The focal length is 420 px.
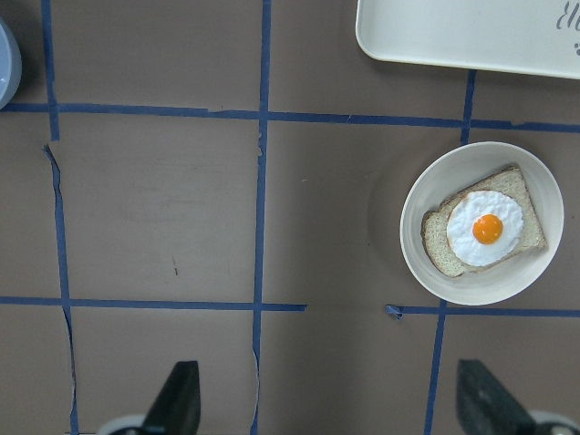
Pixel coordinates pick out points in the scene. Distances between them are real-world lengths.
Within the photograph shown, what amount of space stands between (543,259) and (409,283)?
16.2cm

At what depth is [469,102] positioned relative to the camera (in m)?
0.50

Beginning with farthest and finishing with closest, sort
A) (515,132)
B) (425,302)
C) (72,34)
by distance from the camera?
(425,302) > (515,132) > (72,34)

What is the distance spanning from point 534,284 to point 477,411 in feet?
1.61

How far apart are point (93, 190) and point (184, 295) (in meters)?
0.17

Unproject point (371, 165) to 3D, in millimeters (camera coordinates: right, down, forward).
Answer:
(98, -62, 507)

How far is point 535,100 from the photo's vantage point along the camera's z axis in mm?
498

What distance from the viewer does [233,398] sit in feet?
1.85

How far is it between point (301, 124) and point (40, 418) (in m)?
0.52

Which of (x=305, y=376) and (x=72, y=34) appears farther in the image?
(x=305, y=376)

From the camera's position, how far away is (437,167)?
1.600 feet

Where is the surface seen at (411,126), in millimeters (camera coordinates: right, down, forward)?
(144, -108, 500)

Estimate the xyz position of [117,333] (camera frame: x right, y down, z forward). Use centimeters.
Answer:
(-22.1, 14.8, 54.0)

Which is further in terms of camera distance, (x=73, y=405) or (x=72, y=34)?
(x=73, y=405)

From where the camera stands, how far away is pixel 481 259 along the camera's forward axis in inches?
20.07

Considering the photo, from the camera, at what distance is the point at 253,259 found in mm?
526

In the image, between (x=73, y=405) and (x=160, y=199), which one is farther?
(x=73, y=405)

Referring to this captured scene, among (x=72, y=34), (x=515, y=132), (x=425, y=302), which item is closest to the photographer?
(x=72, y=34)

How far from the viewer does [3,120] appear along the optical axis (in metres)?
0.48

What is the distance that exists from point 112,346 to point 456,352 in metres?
0.45

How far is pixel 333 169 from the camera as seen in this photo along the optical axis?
1.662ft

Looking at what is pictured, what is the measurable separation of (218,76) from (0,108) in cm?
23.7

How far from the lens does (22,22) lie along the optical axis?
0.46m
